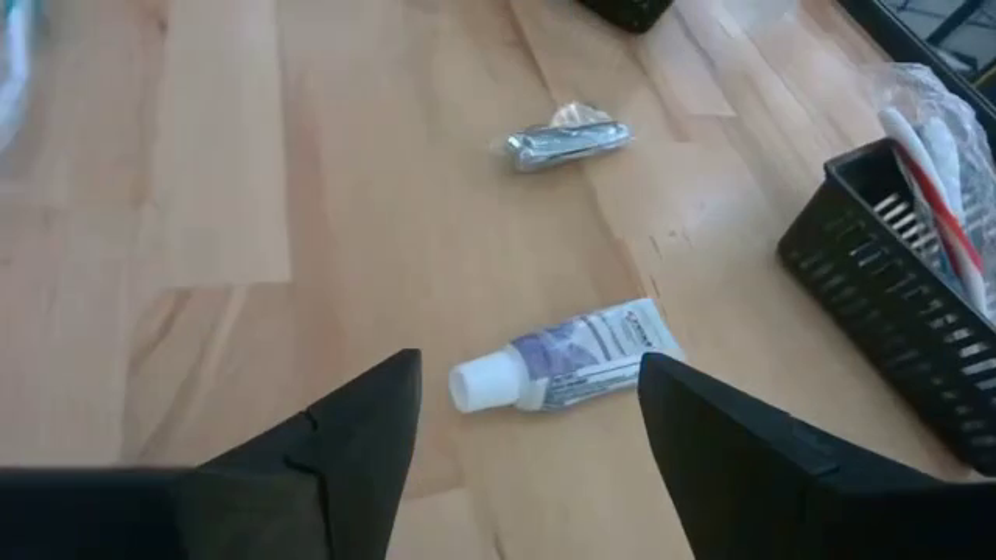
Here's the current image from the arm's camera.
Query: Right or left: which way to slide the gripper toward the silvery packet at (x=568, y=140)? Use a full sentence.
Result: With respect to the fingers, the silvery packet at (x=568, y=140) is located on the right.
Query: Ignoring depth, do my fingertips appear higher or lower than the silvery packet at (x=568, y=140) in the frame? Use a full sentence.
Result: In the frame, the fingertips appear lower than the silvery packet at (x=568, y=140).
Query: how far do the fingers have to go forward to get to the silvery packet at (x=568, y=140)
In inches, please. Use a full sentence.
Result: Along where the gripper points, the separation between its tips and the silvery packet at (x=568, y=140) is 6.1 inches.
